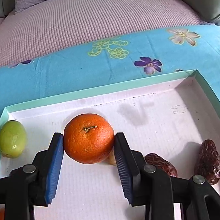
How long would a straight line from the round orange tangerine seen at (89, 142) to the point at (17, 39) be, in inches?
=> 16.1 in
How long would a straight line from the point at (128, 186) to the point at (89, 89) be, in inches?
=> 6.1 in
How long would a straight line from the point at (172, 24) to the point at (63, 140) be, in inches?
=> 16.0 in
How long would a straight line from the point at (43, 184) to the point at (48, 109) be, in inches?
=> 6.6 in
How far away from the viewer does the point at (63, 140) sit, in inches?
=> 4.6 in
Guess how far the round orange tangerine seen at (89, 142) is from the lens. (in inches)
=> 4.4 in
